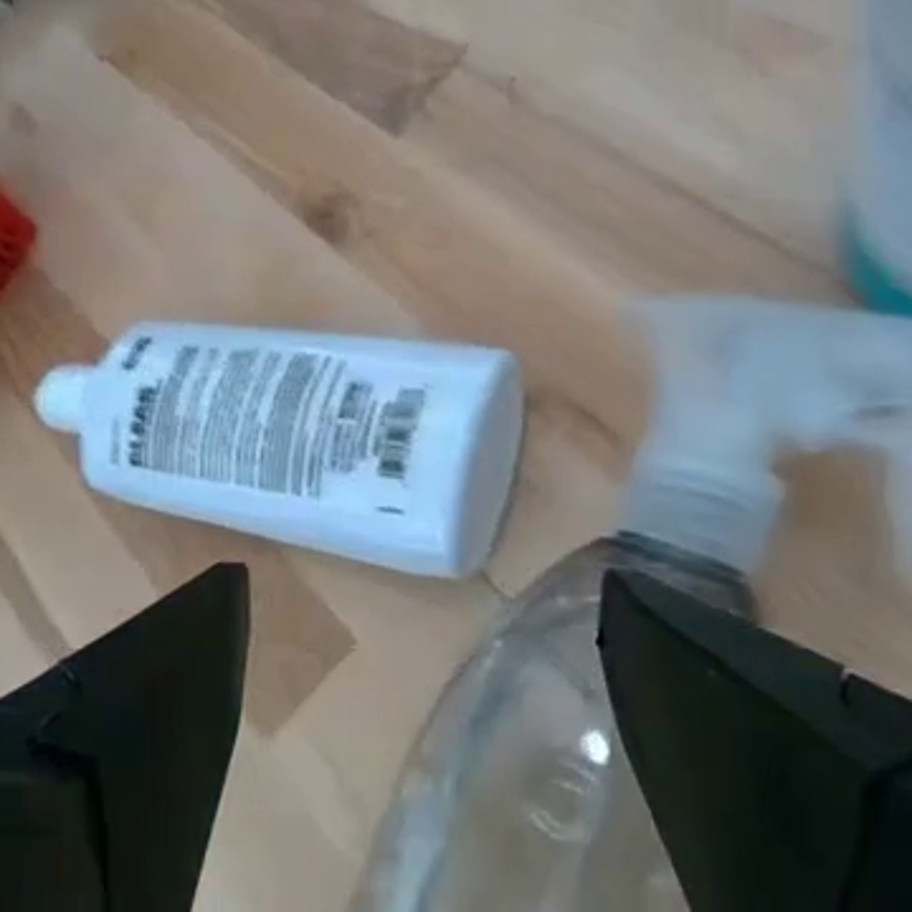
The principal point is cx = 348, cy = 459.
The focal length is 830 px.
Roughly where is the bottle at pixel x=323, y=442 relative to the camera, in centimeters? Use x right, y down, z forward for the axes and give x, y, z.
(-0.7, -0.6, 23.7)

